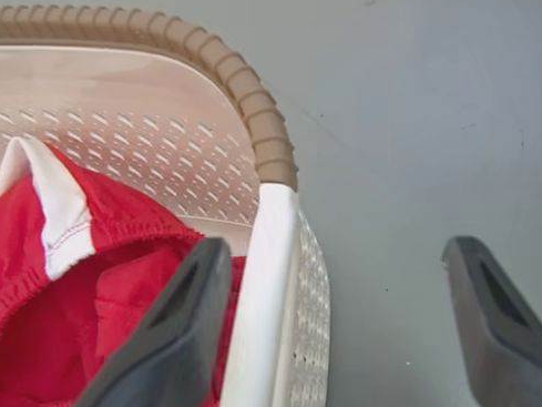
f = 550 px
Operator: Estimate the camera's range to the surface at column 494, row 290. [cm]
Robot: 9 centimetres
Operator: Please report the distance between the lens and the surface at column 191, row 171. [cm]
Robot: 24 centimetres
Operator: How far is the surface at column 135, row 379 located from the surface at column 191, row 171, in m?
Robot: 0.17 metres
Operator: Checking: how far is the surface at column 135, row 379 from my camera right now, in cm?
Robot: 8 centimetres
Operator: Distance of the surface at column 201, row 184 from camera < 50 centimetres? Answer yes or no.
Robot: Yes
